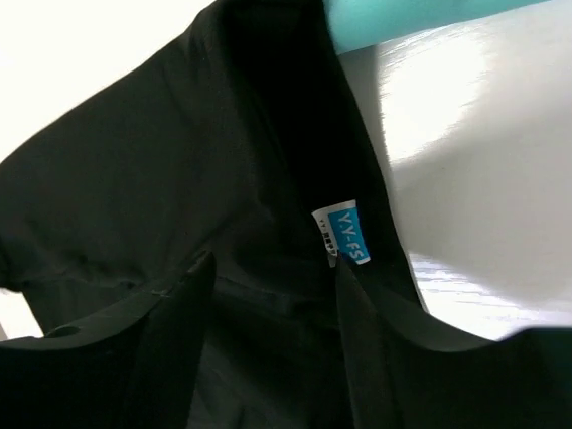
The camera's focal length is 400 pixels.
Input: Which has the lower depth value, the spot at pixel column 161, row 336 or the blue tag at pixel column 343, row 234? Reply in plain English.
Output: The spot at pixel column 161, row 336.
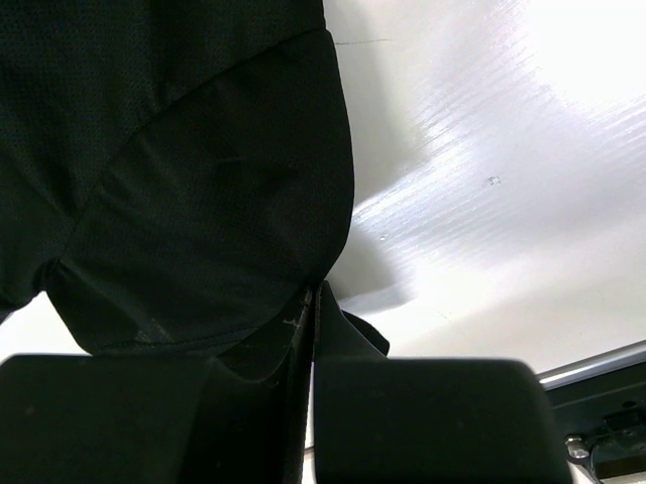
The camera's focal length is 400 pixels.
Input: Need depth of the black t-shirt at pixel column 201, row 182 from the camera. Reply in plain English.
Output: Looks like 14.2 centimeters.
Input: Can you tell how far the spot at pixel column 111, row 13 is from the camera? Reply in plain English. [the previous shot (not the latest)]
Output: About 20.0 centimeters from the camera.
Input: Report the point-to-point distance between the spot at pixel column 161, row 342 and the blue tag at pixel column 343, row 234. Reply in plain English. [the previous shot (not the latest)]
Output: They're about 8.2 centimeters apart.
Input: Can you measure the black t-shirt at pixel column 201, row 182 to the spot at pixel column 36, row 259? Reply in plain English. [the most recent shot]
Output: ~9.8 centimeters
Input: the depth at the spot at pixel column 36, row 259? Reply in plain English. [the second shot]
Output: Around 17.7 centimeters.
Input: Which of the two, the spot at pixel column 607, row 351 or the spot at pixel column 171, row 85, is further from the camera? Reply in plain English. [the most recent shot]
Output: I'd go with the spot at pixel column 607, row 351.
